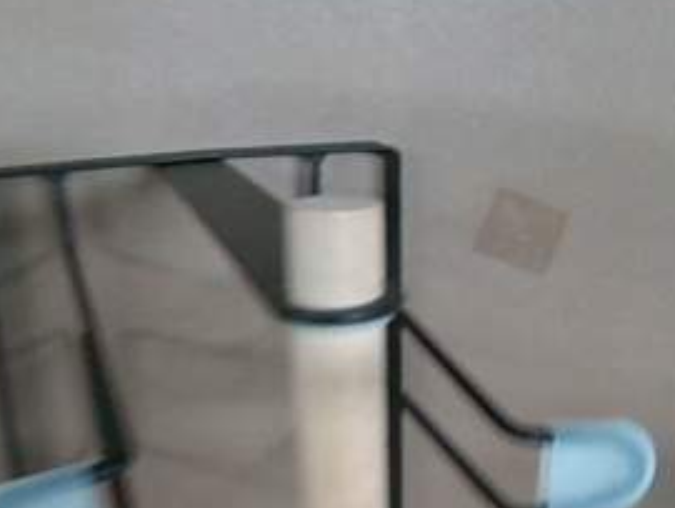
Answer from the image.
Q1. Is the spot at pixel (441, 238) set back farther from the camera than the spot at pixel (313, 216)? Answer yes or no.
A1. yes

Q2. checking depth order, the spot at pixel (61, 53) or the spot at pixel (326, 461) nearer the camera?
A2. the spot at pixel (326, 461)

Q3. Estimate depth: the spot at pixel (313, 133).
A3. 12.2 inches

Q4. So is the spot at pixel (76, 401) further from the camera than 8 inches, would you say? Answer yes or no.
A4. yes

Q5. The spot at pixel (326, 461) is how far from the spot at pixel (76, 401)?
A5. 7.3 inches

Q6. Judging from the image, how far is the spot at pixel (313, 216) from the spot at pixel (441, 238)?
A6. 7.8 inches

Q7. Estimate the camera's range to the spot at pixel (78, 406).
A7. 12.1 inches

